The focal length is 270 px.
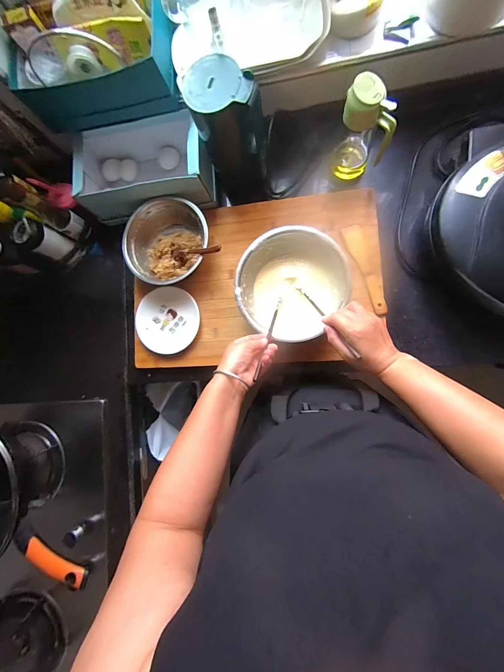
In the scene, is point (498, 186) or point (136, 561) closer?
point (136, 561)

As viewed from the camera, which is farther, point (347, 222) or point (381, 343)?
point (347, 222)

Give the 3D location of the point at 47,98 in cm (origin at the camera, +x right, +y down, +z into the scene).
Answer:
(-37.5, -43.6, 49.6)

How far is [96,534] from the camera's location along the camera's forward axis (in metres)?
0.642

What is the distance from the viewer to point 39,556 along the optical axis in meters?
0.475

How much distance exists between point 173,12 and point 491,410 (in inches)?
29.01

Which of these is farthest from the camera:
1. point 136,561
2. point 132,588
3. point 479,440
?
point 479,440

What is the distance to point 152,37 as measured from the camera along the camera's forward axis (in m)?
0.436

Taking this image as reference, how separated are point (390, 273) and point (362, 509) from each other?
1.602 feet

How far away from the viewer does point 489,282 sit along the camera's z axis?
449 mm

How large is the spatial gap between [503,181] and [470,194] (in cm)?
4.8

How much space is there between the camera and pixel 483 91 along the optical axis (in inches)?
19.53

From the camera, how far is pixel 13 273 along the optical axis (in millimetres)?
633

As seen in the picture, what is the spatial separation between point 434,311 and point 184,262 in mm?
527

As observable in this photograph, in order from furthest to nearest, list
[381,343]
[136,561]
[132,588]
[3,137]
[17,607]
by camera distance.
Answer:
[17,607], [3,137], [381,343], [136,561], [132,588]

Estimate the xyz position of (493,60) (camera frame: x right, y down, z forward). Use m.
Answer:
(0.417, -0.475, 0.465)

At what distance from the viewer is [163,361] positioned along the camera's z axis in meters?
0.615

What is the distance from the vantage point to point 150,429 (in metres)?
0.764

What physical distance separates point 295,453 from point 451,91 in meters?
0.699

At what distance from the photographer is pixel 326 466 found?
270mm

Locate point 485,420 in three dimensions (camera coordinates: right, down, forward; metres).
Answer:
(0.277, 0.101, 0.321)

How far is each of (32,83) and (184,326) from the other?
511 mm

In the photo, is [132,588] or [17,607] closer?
[132,588]
